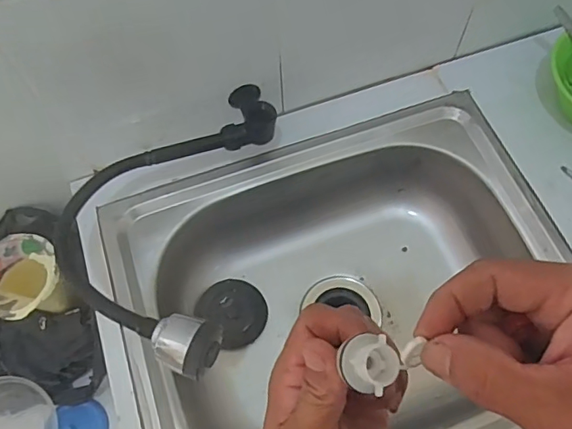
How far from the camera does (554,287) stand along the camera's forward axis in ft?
0.667

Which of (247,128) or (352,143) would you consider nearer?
(247,128)

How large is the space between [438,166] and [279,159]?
209mm

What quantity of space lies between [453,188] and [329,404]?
1.542ft

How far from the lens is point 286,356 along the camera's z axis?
0.278m

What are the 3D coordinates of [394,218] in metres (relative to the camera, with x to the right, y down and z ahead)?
(0.152, 0.006, 0.704)

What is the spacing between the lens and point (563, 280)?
0.203 meters

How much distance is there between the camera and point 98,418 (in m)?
0.625

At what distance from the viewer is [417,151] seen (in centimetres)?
66.0

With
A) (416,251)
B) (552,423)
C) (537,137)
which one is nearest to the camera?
(552,423)

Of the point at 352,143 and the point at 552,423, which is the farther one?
the point at 352,143

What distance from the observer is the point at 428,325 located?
0.223 metres

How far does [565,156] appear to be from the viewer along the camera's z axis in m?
0.620

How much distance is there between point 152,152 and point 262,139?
123 mm

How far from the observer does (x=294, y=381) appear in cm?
27.0

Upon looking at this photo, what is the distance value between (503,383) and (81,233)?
0.520m

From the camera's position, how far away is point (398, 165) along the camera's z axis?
0.678 metres

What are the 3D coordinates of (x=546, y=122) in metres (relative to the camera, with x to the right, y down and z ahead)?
(0.334, -0.119, 0.645)

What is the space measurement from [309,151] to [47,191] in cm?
42.3

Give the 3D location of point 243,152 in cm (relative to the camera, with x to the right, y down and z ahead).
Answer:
(-5.4, -7.9, 64.1)

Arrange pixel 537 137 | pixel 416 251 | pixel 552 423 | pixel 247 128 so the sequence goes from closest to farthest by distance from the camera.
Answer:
pixel 552 423, pixel 247 128, pixel 537 137, pixel 416 251

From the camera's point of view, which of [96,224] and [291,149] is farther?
[291,149]

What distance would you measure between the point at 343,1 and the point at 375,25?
53 mm
